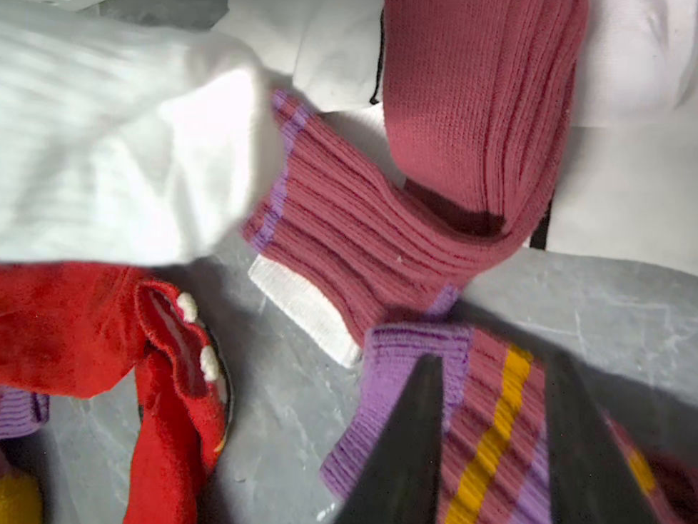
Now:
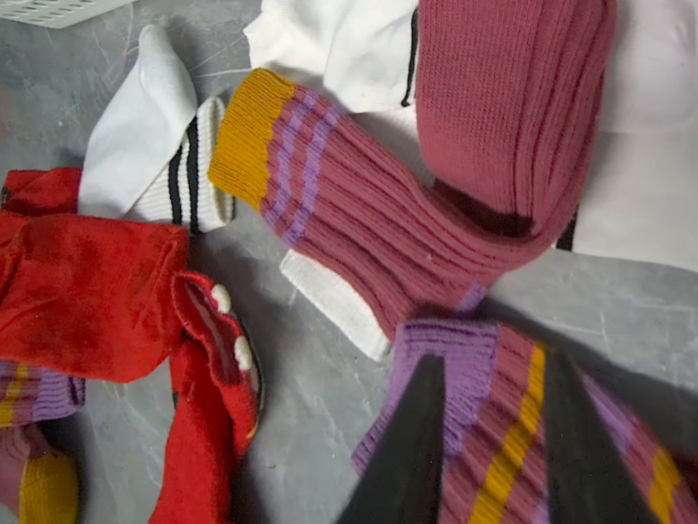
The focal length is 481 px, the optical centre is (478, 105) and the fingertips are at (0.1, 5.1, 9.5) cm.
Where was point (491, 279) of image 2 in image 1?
[463, 280]
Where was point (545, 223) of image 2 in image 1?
[516, 221]
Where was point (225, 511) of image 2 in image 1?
out of view
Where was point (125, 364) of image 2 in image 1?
[87, 378]
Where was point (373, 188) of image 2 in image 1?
[342, 190]
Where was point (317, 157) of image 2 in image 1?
[285, 158]
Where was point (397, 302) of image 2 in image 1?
[366, 306]
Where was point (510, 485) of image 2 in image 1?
[483, 494]
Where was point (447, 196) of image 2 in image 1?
[417, 196]
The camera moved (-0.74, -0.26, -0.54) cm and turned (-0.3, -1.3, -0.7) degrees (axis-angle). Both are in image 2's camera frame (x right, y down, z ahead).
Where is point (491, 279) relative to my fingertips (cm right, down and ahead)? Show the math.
Match in image 1: (463, 280)
Lens distortion: small
With the camera's turn undone = (463, 280) rotated by (0.3, 1.3, 0.7) degrees = (472, 277)
Parallax in x = 472 - 491 = -19 px
Pixels from centre = 472 - 478 = -6 px
Depth = (focal length * move right - pixels from centre * move ahead) / parallax = (481 * (-0.74) - (-6) * (-0.54)) / (-19) = (-355.94 - 3.24) / (-19) = -359.18 / (-19) = 18.9 cm
Right of the camera ~ 0.5 cm
Down from the camera ~ 6.4 cm
Offset = (right, down, depth) - fingertips = (0.5, 6.4, 18.9) - (0.1, 5.1, 9.5) = (0.4, 1.3, 9.4) cm
If I closed now, would that point be between the fingertips? no
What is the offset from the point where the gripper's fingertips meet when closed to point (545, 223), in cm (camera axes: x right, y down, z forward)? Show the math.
Match in image 1: (516, 221)
Lens distortion: small
With the camera's turn undone = (516, 221) rotated by (0.3, 1.3, 0.7) degrees = (526, 219)
Parallax in x = 526 - 545 = -19 px
Pixels from centre = 526 - 478 = 48 px
Depth = (focal length * move right - pixels from centre * move ahead) / parallax = (481 * (-0.74) - 48 * (-0.54)) / (-19) = (-355.94 - (-25.92)) / (-19) = -330.02 / (-19) = 17.4 cm
Right of the camera ~ 2.4 cm
Down from the camera ~ 4.0 cm
Offset = (right, down, depth) - fingertips = (2.4, 4.0, 17.4) - (0.1, 5.1, 9.5) = (2.3, -1.1, 7.9) cm
If I closed now, would that point be between the fingertips? no
